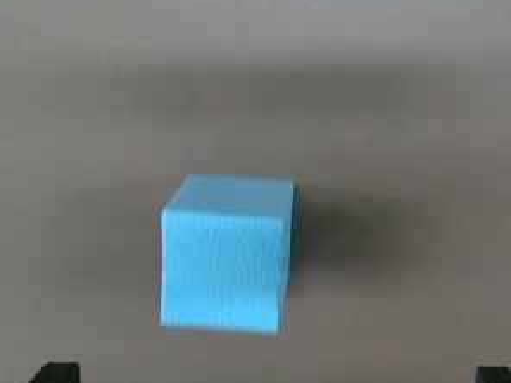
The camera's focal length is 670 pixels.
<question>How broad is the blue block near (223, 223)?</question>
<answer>6.2cm.</answer>
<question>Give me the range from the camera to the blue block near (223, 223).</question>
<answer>32.3cm.</answer>
